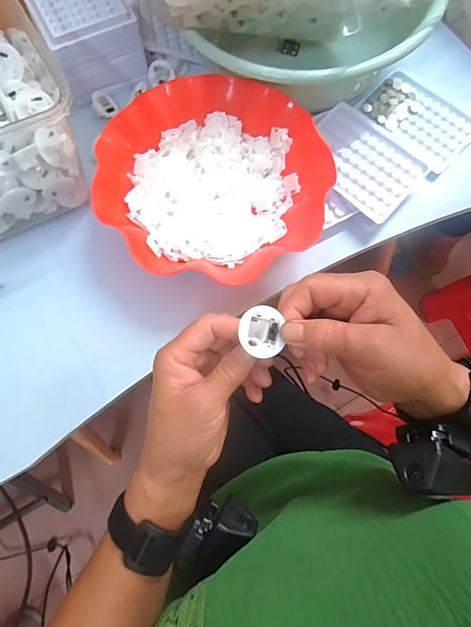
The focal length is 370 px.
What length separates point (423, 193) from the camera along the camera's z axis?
42.4 cm

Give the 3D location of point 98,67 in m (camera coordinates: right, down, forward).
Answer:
(-0.156, -0.279, 0.417)

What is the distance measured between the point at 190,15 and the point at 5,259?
0.30 meters

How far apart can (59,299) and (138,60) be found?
11.70 inches

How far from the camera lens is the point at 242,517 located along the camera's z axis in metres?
0.27

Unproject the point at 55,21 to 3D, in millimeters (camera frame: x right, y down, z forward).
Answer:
(-188, -305, 384)

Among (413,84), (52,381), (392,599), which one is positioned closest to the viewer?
(392,599)

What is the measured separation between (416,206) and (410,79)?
0.17 m

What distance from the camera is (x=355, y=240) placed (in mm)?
407

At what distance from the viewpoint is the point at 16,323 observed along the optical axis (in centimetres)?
37.2

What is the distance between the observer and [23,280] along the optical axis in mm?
384

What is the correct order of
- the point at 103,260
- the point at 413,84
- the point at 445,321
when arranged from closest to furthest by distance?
1. the point at 103,260
2. the point at 413,84
3. the point at 445,321

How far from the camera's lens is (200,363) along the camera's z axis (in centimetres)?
26.8

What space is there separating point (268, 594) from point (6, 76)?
44.7cm

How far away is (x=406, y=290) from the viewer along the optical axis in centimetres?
117.3

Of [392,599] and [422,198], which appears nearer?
[392,599]

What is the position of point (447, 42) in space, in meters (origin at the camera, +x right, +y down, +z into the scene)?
(0.269, -0.345, 0.467)

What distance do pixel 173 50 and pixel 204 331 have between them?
39.7 centimetres

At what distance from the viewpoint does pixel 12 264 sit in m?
0.39

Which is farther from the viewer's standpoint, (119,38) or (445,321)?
(445,321)

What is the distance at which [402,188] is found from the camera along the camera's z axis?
0.40 m

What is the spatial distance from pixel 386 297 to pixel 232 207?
0.726ft
